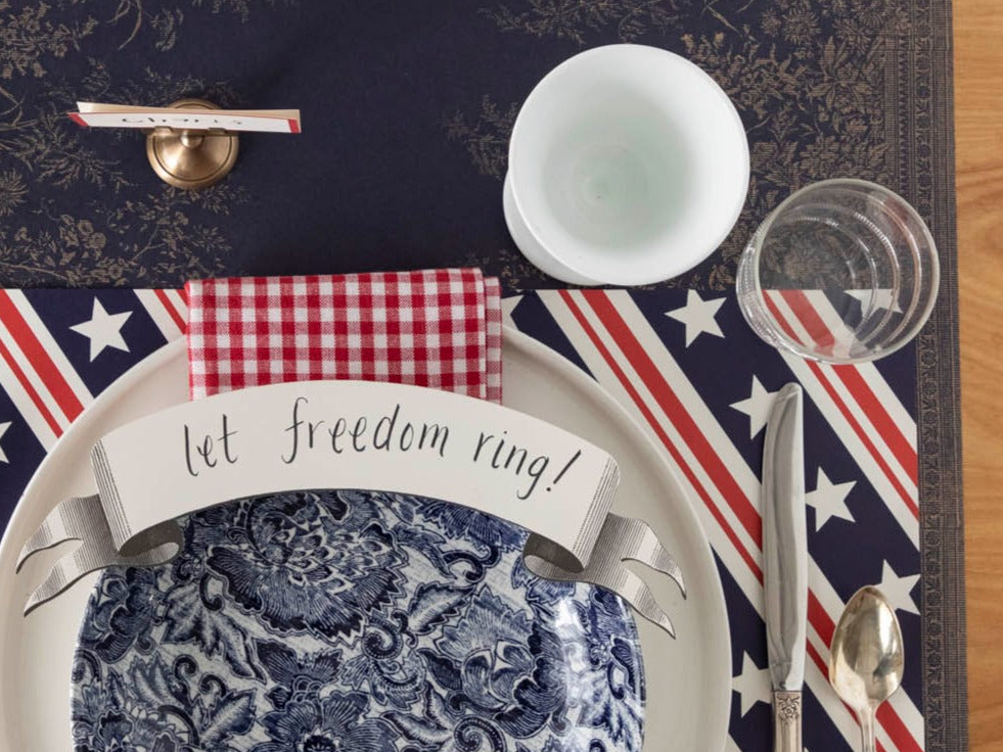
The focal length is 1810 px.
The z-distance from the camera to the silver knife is 75.9 centimetres.
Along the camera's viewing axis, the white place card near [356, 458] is 67.9 centimetres out.
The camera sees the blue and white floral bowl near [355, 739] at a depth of 71.9 centimetres.
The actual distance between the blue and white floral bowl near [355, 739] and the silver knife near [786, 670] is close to 18.7 centimetres.
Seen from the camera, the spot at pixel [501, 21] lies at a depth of 78.4 centimetres.
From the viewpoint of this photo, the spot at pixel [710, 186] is 71.0 centimetres away.
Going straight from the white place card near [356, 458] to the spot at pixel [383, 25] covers 21.3 centimetres.
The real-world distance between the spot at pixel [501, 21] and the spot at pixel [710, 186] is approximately 13.3 centimetres.
